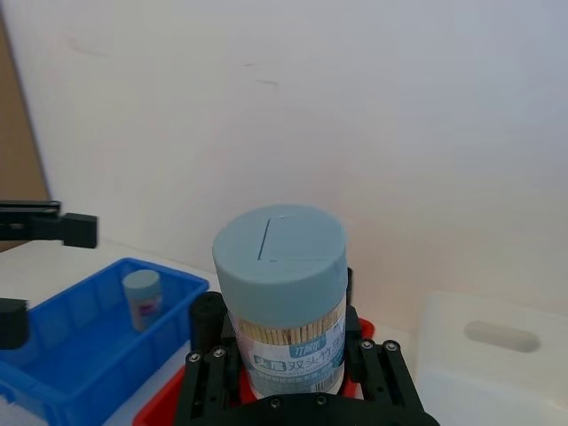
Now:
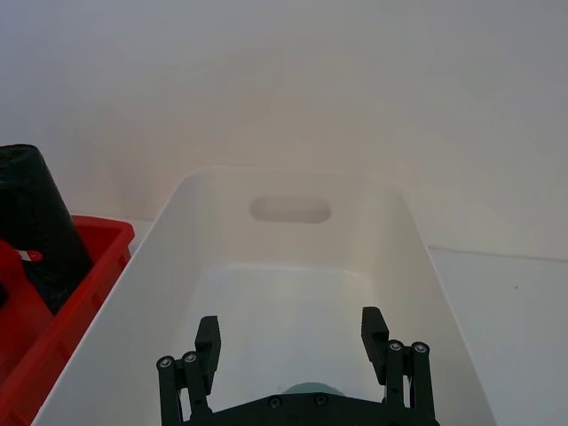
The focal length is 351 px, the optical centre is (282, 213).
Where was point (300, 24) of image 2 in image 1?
[530, 200]
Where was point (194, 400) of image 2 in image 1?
on the gripper
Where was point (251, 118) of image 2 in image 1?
[470, 257]
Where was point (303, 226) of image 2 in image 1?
[513, 353]
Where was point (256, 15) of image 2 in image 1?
[493, 191]
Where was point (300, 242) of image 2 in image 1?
[506, 366]
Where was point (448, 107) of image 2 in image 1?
out of view
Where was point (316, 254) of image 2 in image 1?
[521, 379]
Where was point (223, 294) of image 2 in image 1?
[436, 396]
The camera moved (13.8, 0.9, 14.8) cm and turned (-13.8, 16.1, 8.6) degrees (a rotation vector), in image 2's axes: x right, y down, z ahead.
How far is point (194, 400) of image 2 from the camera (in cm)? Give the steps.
Same point in image 1: it moves with the camera, so can't triangulate
Depth ~ 12.5 cm
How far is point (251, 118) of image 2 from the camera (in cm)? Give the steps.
Same point in image 1: (470, 257)
Lens distortion: small
Corrected for the turn = (470, 257) rotated by (13.8, -16.1, -8.6) degrees = (356, 153)
Shift in x = 356 - 251 = 105 px
Pixels from centre = 356 - 282 = 74 px
Depth = (focal length * move right - pixels from centre * move ahead) / shift = (351 * 13.8 - 74 * 14.8) / 105 = (4843.8 - 1095.2) / 105 = 3748.6 / 105 = 35.7 cm
